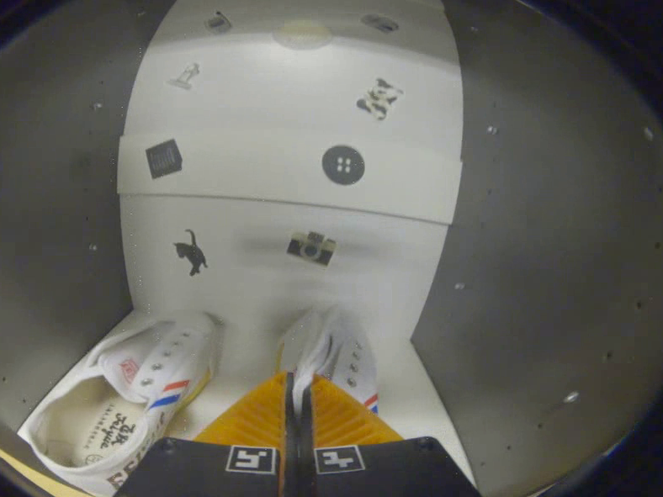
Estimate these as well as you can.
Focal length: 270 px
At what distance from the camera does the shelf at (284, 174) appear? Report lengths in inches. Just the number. 9.6
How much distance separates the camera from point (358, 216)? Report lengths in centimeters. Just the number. 26.0
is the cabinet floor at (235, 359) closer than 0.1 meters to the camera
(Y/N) N
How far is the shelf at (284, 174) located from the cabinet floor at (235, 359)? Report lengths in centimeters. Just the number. 20.9
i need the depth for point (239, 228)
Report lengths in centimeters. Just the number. 25.5
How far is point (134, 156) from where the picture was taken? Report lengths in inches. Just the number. 8.7
